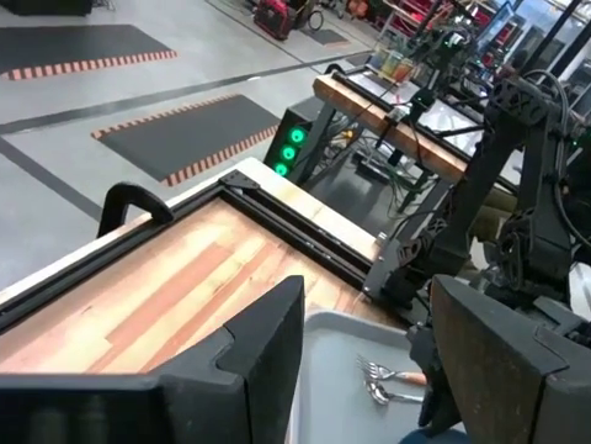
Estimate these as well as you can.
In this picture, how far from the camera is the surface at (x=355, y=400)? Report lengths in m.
0.52 m.

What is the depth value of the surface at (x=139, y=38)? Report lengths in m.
3.47 m.

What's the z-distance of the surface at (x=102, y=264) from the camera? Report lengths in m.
0.53 m.

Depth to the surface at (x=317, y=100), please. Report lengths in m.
2.58 m.

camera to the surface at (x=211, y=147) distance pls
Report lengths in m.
2.63 m.

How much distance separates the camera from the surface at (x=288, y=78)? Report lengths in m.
4.30 m.

